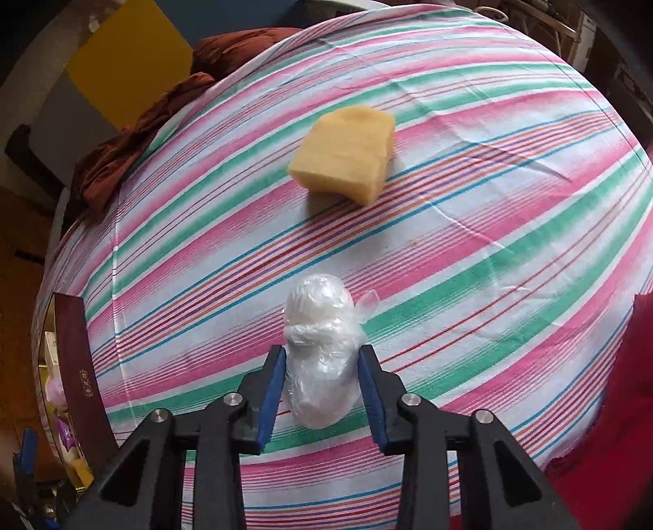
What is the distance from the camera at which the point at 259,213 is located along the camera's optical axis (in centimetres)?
17.8

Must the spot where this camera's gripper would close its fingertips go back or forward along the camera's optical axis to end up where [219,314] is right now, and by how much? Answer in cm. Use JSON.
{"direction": "forward", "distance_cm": 3.9}

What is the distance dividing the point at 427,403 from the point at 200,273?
0.580 feet

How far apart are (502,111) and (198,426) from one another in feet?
0.978

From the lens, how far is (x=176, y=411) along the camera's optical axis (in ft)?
0.527

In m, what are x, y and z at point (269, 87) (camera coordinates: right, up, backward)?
(-0.058, 0.224, -0.215)

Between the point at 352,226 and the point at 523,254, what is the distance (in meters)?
0.115

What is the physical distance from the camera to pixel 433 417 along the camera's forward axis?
6.6cm

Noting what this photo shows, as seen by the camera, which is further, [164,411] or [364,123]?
[364,123]

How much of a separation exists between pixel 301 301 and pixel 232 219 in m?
0.106

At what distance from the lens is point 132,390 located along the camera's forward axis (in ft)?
0.589

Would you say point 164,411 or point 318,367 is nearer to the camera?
point 164,411

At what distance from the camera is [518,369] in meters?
0.106

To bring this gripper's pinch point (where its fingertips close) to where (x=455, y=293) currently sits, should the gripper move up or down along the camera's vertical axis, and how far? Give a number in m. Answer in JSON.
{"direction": "up", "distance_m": 0.031}

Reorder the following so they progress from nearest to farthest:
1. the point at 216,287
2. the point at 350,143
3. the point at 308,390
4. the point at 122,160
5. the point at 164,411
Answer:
the point at 164,411 → the point at 308,390 → the point at 350,143 → the point at 216,287 → the point at 122,160

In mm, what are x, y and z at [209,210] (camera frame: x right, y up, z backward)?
(-95, 64, -193)

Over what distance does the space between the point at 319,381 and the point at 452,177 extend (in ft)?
0.502

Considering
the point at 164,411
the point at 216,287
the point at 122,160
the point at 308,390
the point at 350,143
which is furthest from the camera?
the point at 122,160

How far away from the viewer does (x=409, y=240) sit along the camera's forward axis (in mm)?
143

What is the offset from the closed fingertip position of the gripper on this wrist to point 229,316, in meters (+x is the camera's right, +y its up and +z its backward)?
(-0.064, 0.015, -0.036)

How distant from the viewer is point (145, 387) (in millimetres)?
175

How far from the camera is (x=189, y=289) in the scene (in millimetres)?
181

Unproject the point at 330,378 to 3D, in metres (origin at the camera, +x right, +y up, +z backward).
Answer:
(0.004, -0.043, -0.110)

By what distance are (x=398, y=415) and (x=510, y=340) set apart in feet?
0.308

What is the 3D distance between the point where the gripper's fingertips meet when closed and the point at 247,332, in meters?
0.058

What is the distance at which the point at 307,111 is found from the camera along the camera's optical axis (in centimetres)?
19.0

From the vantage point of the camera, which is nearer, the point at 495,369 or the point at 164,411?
the point at 164,411
